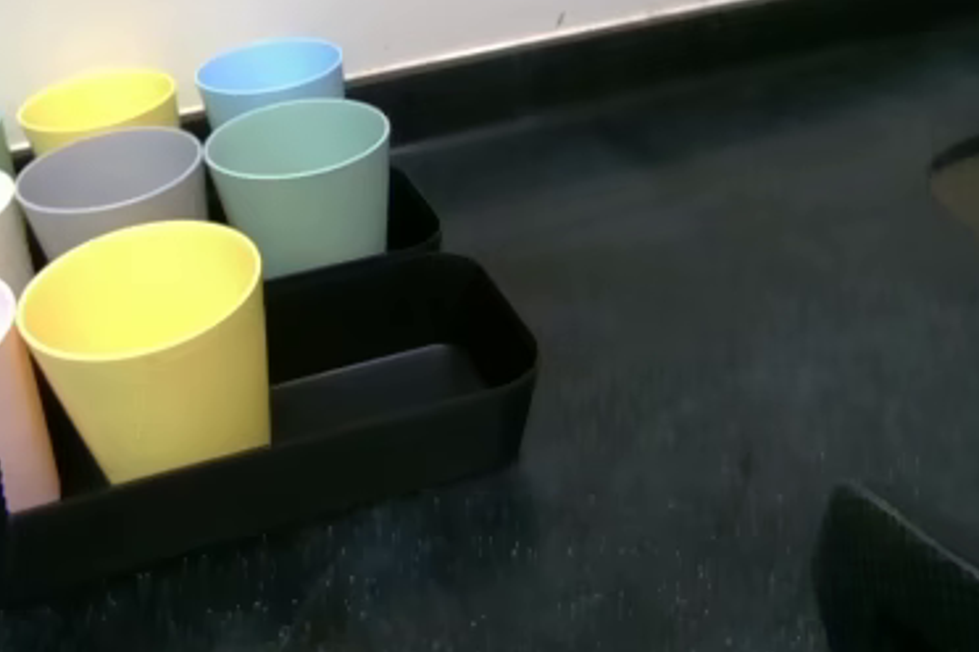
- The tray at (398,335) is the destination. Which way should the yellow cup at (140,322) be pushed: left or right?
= right
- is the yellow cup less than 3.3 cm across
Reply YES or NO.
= NO
